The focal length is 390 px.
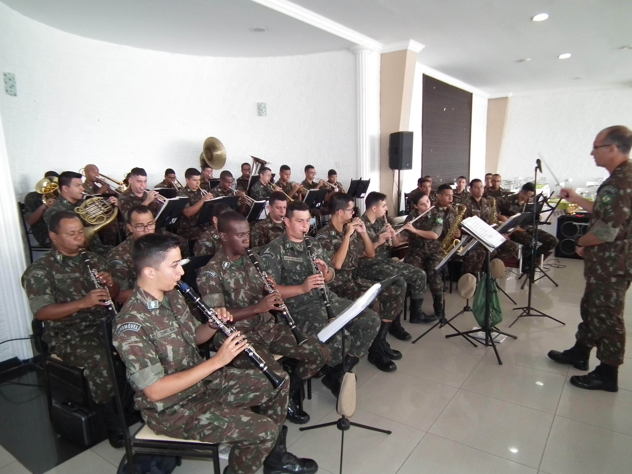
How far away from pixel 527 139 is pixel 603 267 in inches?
465

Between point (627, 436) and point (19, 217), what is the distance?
549cm

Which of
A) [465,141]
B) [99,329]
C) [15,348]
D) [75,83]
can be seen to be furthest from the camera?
[465,141]

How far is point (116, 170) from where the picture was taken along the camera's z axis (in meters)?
6.52

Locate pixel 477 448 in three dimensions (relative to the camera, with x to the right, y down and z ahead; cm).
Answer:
(101, 132, 246)

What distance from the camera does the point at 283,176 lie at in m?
7.58

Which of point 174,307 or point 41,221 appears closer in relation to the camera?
point 174,307

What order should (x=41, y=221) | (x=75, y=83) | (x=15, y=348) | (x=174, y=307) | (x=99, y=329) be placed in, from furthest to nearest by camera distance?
(x=75, y=83)
(x=41, y=221)
(x=15, y=348)
(x=99, y=329)
(x=174, y=307)

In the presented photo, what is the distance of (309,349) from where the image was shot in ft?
8.66

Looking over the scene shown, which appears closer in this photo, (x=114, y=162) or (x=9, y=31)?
(x=9, y=31)

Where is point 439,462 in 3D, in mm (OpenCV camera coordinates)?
(740, 1351, 2355)

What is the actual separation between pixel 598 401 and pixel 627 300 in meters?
2.81

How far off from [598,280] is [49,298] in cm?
390

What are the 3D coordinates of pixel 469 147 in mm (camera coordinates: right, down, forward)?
(4635, -2705, 11867)

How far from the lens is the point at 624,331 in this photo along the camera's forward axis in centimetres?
289

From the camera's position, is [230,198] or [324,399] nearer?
[324,399]

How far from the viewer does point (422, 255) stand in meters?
4.87

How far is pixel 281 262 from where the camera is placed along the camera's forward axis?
3.12 metres

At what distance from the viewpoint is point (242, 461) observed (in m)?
1.89

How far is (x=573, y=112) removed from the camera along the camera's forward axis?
484 inches

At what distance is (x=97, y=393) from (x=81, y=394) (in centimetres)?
14

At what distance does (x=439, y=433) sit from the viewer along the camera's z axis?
103 inches

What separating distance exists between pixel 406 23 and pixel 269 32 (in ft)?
6.87
